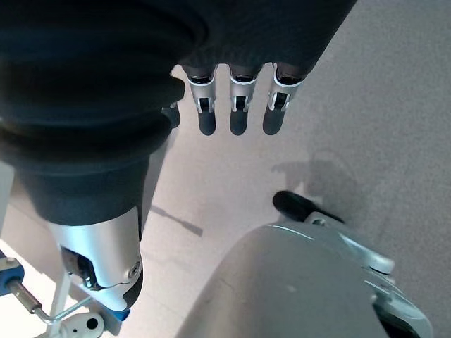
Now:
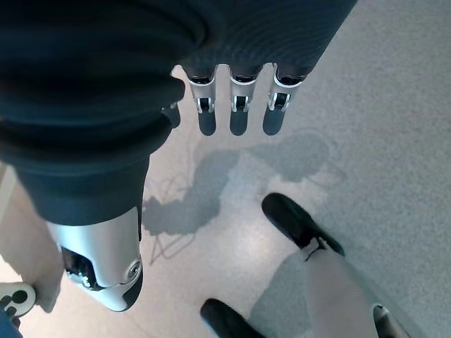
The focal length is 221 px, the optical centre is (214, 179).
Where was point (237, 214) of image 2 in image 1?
[255, 214]
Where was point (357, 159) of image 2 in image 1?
[337, 151]
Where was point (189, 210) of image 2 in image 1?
[216, 220]
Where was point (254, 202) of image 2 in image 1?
[266, 202]
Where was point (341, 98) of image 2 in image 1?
[312, 109]
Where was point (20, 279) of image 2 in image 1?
[85, 312]
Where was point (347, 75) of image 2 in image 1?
[312, 93]
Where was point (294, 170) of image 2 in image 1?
[291, 170]
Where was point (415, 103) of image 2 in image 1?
[368, 101]
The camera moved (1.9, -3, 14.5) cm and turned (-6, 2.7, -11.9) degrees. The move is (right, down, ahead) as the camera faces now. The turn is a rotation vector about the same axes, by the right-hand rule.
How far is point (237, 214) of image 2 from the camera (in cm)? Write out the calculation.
Match in image 1: (255, 214)
Lens distortion: small
With the camera's turn undone = (255, 214) rotated by (6, -2.7, 11.9) degrees = (238, 197)
Shift in y = 197 - 214 = -17 px
Pixels from centre = 197 - 179 = 18 px
Depth = (focal length × move down - pixels from centre × move ahead) / shift = (221 × (-3) - 18 × 14.5) / (-17) = (-663 - 261) / (-17) = -924 / (-17) = 54.4 cm
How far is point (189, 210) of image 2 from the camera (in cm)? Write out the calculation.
Match in image 1: (216, 220)
Lens distortion: small
With the camera's turn undone = (216, 220) rotated by (6, -2.7, 11.9) degrees = (200, 195)
Shift in y = 195 - 210 = -15 px
Pixels from centre = 195 - 179 = 16 px
Depth = (focal length × move down - pixels from centre × move ahead) / shift = (221 × (-3) - 16 × 14.5) / (-15) = (-663 - 232) / (-15) = -895 / (-15) = 59.7 cm
